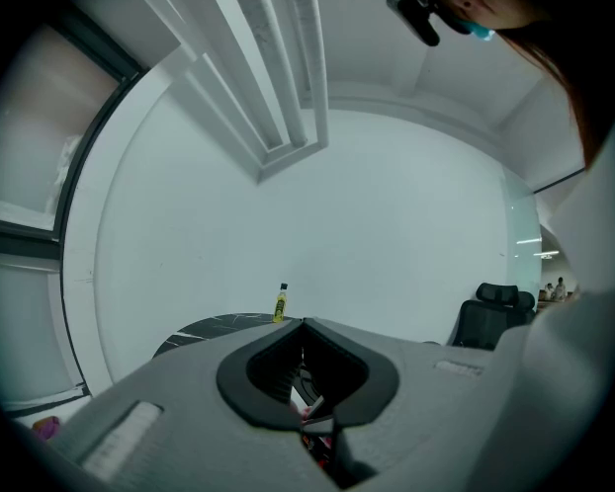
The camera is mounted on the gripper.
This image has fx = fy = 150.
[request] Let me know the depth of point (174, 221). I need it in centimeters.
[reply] I'd say 56.3 centimeters.
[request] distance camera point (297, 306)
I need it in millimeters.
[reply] 1042 millimeters or so.
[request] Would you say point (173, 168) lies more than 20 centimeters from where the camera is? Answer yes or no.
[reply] Yes
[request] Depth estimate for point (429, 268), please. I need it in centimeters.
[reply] Point (429, 268) sits about 92.2 centimeters away.
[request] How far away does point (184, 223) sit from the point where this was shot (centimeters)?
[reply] 62.0 centimeters.
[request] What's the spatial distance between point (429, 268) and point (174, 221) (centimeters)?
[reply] Roughly 159.1 centimeters in a straight line.
